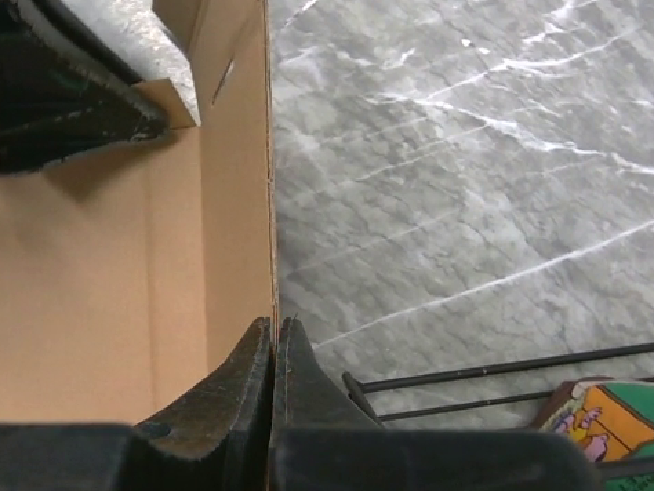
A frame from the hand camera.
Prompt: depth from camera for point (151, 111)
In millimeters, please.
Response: 245

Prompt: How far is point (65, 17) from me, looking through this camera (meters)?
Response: 0.216

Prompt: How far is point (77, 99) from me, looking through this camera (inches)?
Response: 8.4

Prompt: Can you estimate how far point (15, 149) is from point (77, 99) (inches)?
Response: 1.4

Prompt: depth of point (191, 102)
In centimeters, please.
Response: 27.5

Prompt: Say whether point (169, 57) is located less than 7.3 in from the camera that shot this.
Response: No.

